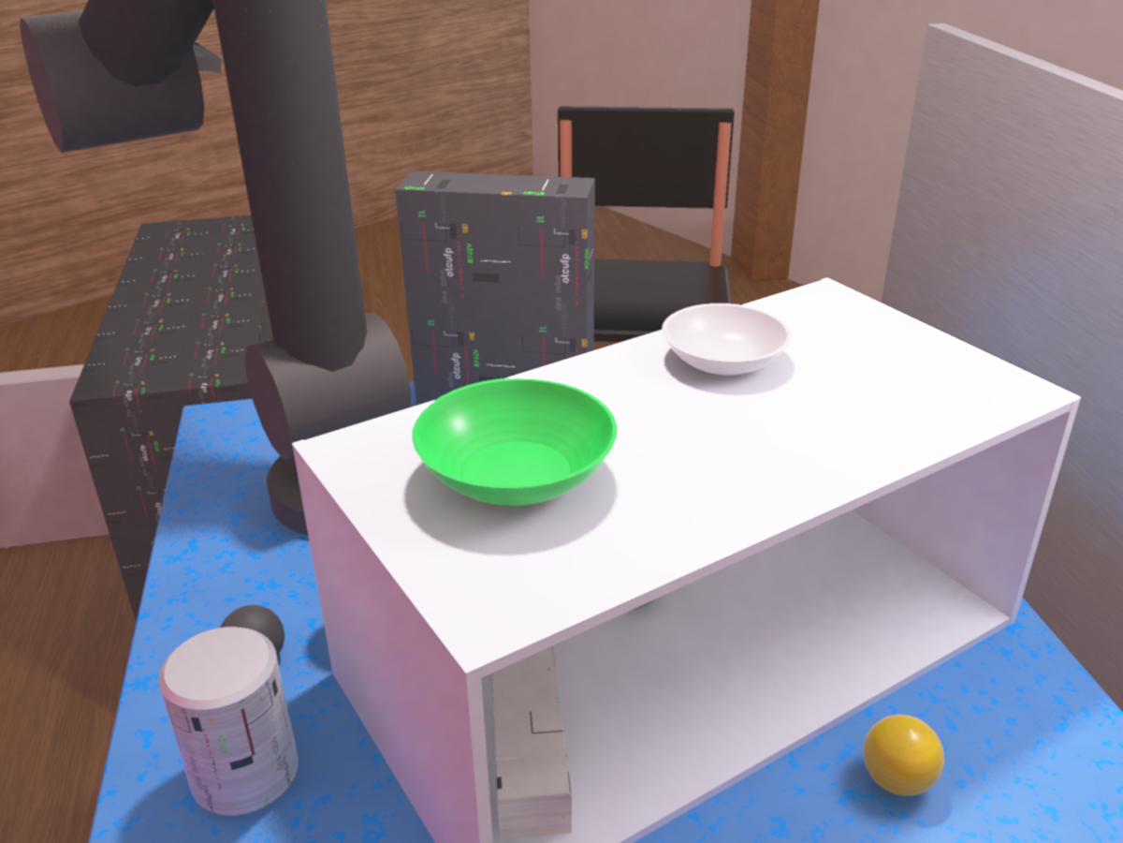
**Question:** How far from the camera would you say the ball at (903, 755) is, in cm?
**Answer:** About 68.4 cm from the camera.

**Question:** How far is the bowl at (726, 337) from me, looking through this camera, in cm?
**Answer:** About 81.8 cm from the camera.

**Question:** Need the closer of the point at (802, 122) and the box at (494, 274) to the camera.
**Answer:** That's the box at (494, 274).

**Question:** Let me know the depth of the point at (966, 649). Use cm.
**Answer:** The camera is 83.0 cm from the point at (966, 649).

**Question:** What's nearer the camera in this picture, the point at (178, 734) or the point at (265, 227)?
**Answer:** The point at (178, 734) is nearer.

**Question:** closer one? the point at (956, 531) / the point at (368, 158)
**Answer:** The point at (956, 531), it seems.

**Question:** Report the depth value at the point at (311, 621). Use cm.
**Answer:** I'd say 86.6 cm.

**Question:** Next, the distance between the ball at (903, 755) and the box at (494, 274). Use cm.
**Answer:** Looks like 59.4 cm.

